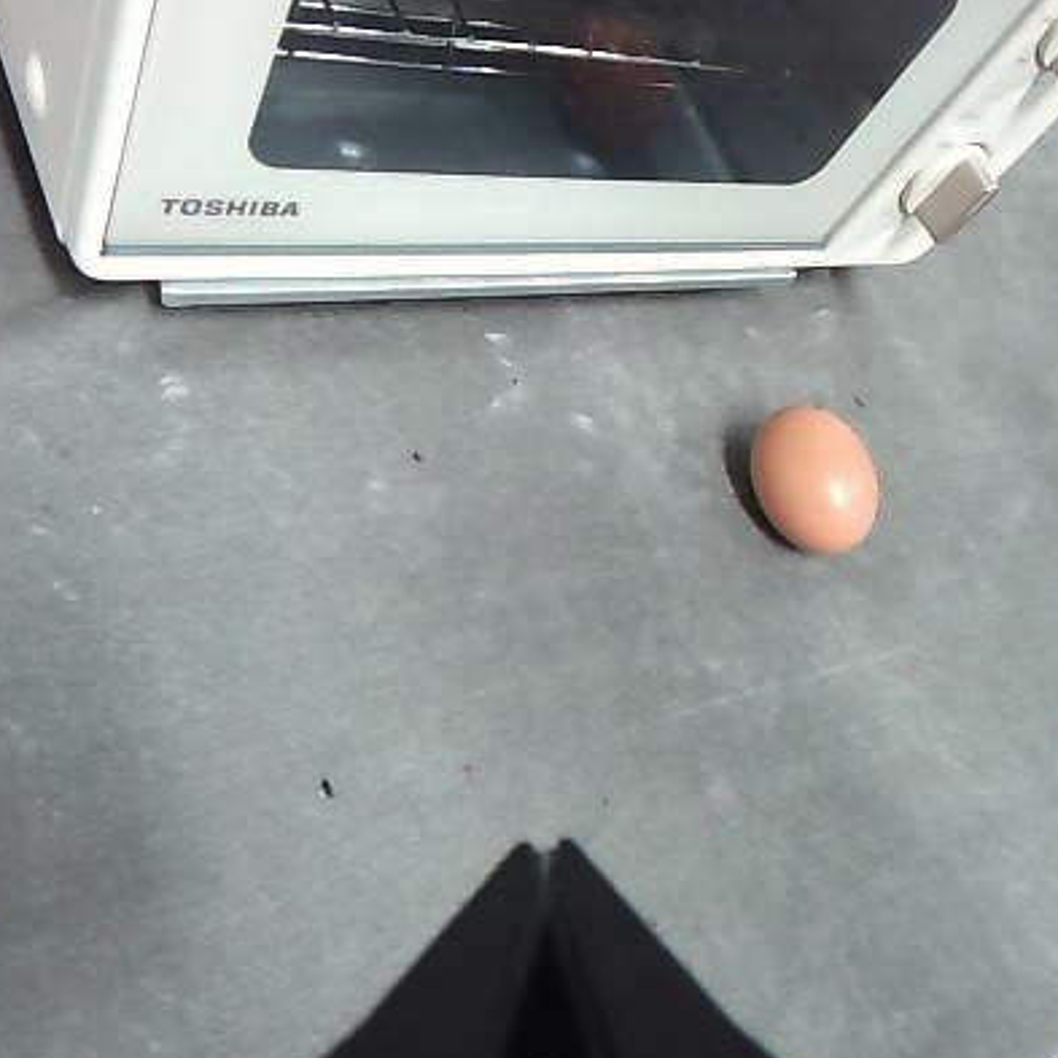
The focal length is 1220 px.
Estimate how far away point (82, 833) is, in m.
0.307
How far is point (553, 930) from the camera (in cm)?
10.2
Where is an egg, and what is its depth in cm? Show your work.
Position in the image: (811, 469)
Opposite edges: (815, 407), (815, 550)
Size in the image = 550 - 407 = 143 px
Actual size ≈ 5.5 cm
Distance = focal length · actual size / size in the image = 1220 · 5.5 / 143 = 46.9 cm
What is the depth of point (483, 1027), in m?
0.086
